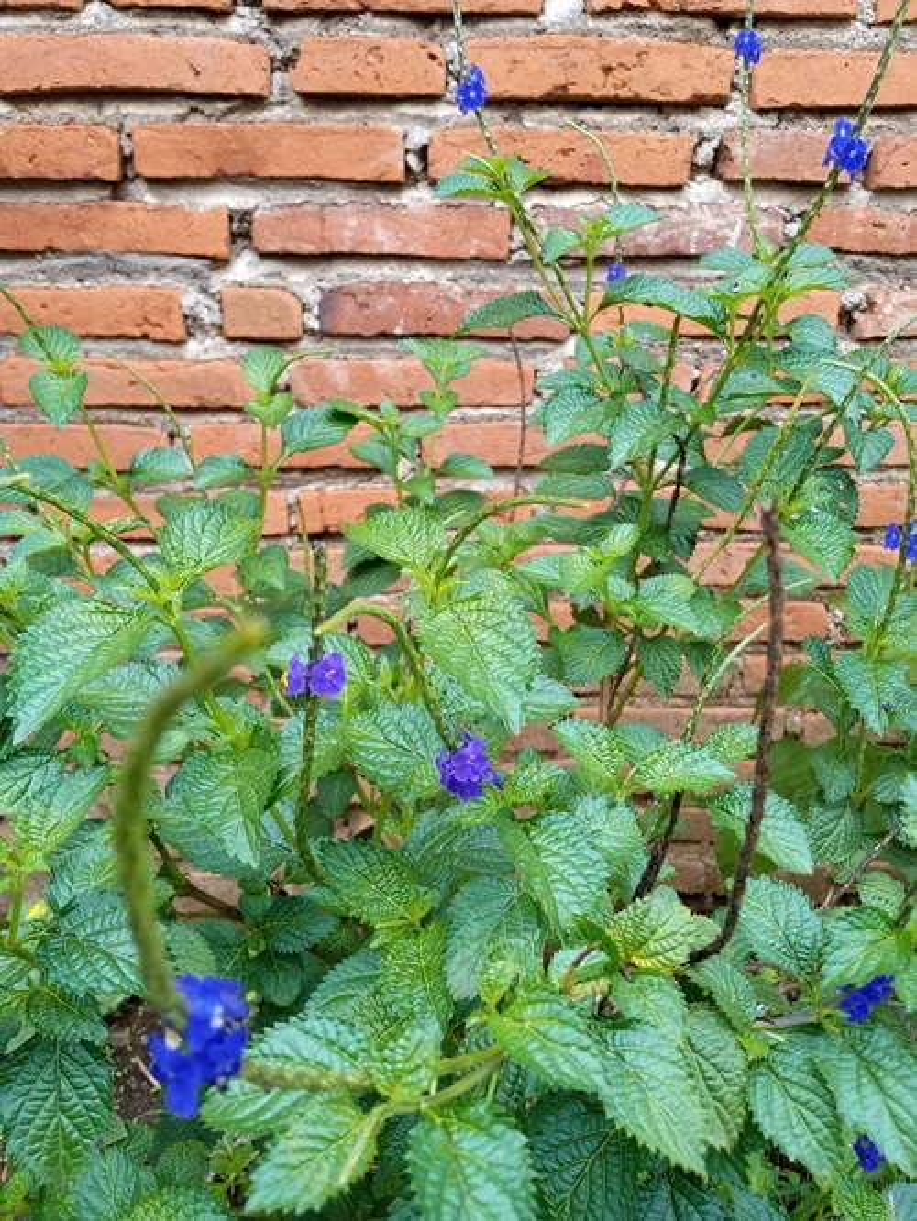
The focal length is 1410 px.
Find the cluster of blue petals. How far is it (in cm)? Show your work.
Pixel: (202, 1042)
Opposite edges: (175, 1113), (226, 979)
Size in pixels = √((226 - 175)² + (1113 - 979)²) = 143 px
Physical size ≈ 5.1 cm
Depth = focal length · physical size / size in pixels = 1410 · 5.1 / 143 = 50.3 cm
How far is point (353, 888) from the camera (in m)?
0.79
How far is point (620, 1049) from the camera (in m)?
0.65
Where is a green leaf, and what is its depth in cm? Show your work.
Pixel: (68, 657)
Opposite edges: (8, 712), (123, 609)
Size in pixels = √((123 - 8)² + (712 - 609)²) = 154 px
Physical size ≈ 7.9 cm
Depth = focal length · physical size / size in pixels = 1410 · 7.9 / 154 = 72.3 cm
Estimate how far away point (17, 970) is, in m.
0.78
